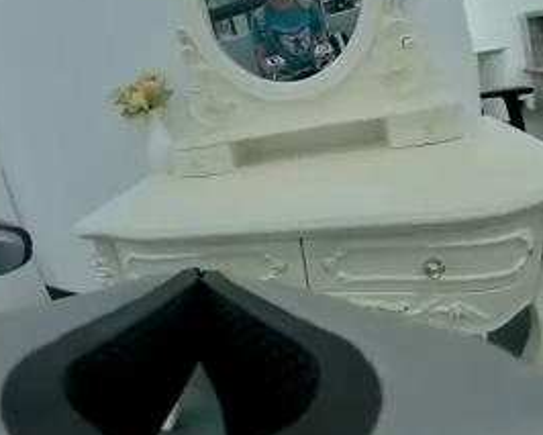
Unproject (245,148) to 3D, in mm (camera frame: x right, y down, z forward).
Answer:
(-64, -180, 800)

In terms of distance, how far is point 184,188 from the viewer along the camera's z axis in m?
0.725

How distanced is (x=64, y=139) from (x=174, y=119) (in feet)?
1.710

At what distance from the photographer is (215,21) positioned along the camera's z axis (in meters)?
0.730

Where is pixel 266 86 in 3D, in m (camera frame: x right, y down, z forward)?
(-0.005, -0.342, 0.775)

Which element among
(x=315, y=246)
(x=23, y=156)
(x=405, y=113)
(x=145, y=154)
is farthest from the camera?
(x=23, y=156)

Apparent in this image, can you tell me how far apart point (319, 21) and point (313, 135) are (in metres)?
0.300

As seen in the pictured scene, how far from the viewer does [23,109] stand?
978mm

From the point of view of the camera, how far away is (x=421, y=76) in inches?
27.53

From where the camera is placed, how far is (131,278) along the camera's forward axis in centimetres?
62.0

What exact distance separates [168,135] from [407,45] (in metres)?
0.696

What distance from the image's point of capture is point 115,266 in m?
0.647

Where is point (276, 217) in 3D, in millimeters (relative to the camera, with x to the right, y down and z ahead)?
(9, 0, 526)

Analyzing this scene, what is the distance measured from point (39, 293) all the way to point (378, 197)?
5.903 feet

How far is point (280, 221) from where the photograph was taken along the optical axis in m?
0.510

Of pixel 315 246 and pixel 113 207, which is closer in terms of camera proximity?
pixel 315 246

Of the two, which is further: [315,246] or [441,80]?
[441,80]

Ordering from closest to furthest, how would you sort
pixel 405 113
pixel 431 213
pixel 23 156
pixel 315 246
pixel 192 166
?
pixel 431 213 < pixel 315 246 < pixel 405 113 < pixel 192 166 < pixel 23 156

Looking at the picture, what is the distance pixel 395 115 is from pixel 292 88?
0.267m

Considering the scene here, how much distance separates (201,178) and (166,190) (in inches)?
3.70

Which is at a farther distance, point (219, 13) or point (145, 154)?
point (145, 154)

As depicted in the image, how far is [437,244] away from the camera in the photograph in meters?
0.466

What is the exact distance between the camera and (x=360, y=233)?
0.490 m
